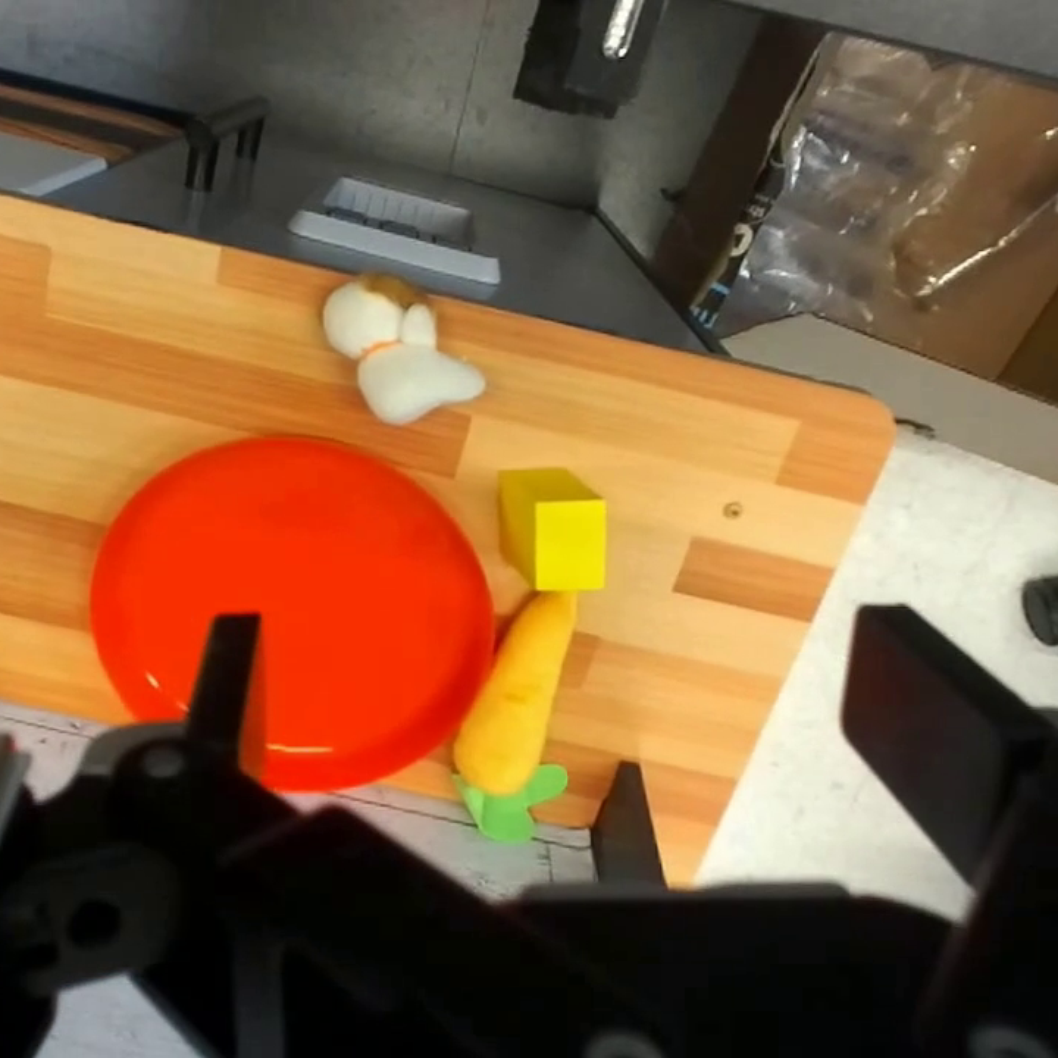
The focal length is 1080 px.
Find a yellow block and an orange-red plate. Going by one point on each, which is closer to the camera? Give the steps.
Yellow block: pixel (567, 540), depth ≈ 43.7 cm
Orange-red plate: pixel (304, 573), depth ≈ 49.5 cm
Compare the depths: 43.7 < 49.5
Closer: yellow block
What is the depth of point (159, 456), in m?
0.477
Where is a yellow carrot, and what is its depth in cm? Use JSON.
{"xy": [523, 692], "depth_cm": 49.0}
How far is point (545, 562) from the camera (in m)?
0.440
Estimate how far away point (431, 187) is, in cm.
86.9
